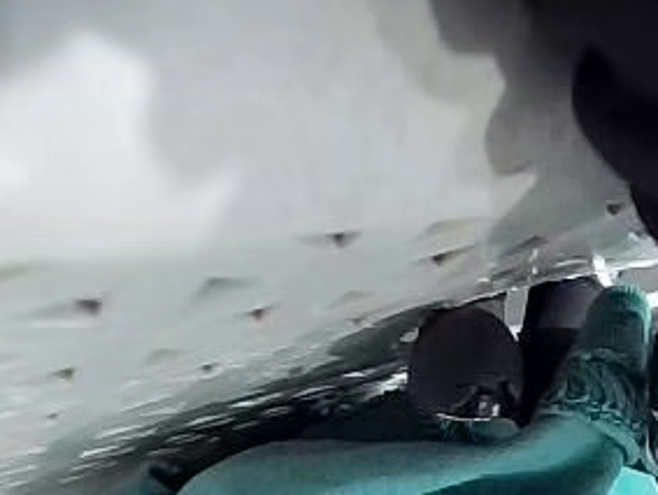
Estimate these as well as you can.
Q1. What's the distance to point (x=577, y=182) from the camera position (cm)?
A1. 7.5 cm

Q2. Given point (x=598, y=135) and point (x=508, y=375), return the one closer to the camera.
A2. Point (x=598, y=135)

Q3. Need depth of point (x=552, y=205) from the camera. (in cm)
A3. 7.8 cm

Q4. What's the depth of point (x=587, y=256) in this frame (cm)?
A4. 10.2 cm

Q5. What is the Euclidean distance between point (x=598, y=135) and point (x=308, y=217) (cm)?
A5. 2.7 cm

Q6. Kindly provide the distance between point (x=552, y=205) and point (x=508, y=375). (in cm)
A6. 3.1 cm

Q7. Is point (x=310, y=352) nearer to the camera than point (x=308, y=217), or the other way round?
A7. Point (x=308, y=217)

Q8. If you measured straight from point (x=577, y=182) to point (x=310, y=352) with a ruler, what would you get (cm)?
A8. 5.1 cm

